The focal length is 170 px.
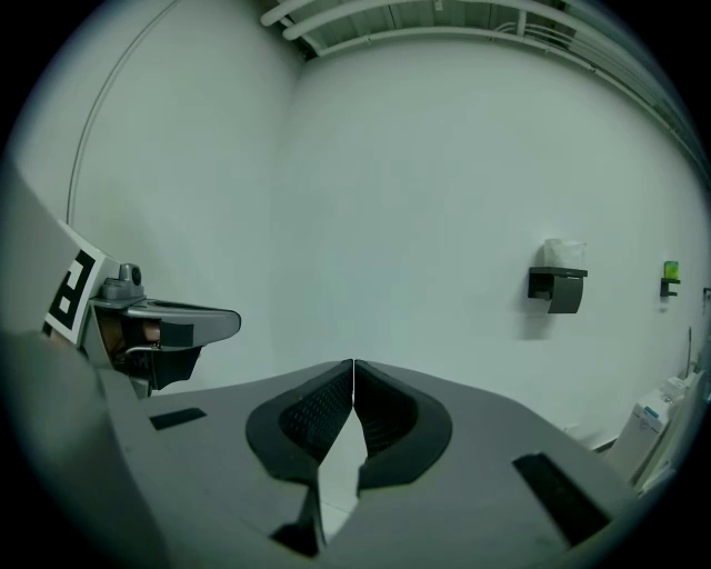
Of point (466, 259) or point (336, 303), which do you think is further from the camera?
point (336, 303)

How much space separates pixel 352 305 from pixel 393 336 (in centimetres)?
18.1

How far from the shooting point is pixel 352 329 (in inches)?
23.77

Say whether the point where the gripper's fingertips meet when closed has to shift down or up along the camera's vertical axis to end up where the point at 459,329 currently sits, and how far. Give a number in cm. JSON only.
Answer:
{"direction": "down", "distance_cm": 10.5}

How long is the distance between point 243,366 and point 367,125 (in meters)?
1.12

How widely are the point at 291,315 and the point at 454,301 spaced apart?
632 mm

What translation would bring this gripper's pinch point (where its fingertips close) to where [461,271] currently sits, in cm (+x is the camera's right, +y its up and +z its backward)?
(33.7, 8.1, -37.0)

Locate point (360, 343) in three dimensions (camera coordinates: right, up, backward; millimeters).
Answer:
(16, -233, -595)

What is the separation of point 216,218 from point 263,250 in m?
0.25

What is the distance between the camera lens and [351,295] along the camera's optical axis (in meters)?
0.60

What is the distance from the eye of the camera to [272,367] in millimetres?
724

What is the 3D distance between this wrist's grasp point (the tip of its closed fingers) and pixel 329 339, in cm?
56.9

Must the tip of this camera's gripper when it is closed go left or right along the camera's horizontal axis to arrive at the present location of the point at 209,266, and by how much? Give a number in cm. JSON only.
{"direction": "left", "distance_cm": 48.8}

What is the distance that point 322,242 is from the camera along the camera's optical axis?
629 mm

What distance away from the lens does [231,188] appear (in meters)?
0.50

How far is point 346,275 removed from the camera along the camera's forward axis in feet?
1.98

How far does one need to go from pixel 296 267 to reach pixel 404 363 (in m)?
0.56

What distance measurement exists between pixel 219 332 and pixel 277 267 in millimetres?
649

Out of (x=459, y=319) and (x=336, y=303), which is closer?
(x=459, y=319)

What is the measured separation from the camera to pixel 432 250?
503 mm

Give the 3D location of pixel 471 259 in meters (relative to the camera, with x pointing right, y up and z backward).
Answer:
(0.360, 0.066, -0.464)

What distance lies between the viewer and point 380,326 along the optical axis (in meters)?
0.57

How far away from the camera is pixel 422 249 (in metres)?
0.51

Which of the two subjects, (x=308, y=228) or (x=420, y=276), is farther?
(x=308, y=228)

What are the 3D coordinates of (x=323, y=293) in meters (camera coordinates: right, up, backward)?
(-0.125, -0.051, -0.636)
